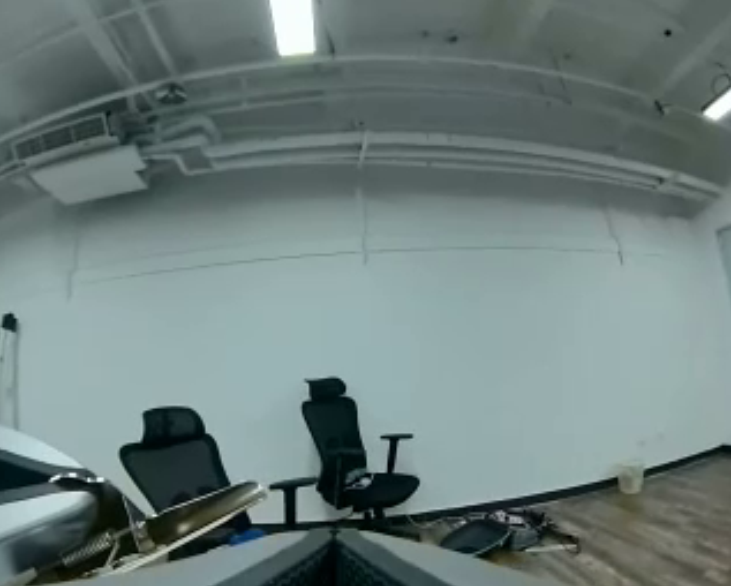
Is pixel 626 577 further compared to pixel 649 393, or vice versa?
pixel 649 393

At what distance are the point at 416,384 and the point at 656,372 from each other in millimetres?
2350

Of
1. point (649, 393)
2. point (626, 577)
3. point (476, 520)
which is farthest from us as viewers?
point (649, 393)

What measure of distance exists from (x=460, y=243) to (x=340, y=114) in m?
1.42

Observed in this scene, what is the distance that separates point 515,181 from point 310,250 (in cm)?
194.0

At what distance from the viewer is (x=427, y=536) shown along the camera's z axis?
6.387 ft

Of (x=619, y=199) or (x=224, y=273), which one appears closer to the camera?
(x=224, y=273)

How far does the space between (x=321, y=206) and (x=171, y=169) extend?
1.28 meters

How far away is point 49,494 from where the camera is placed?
0.10 meters

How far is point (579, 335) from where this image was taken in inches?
106.69

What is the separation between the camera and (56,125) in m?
1.83

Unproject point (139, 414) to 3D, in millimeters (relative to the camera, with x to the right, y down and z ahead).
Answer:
(-1691, 855, 2186)

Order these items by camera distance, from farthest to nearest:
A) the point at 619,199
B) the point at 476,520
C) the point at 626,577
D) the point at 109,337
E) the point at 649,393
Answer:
the point at 619,199, the point at 649,393, the point at 109,337, the point at 476,520, the point at 626,577

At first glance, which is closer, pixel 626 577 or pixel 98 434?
pixel 626 577

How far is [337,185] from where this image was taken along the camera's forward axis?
282.8cm

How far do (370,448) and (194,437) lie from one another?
1.29 m

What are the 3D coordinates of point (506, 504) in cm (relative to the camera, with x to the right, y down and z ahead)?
(111.6, 157.3, 228.1)

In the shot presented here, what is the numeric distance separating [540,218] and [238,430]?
9.982 feet

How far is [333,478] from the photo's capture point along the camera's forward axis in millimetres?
1801

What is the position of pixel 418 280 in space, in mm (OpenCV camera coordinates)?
(405, -100, 2681)

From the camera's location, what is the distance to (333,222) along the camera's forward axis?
2733 millimetres

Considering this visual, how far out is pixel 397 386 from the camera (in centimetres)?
244.9

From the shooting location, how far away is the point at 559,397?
255.1 cm
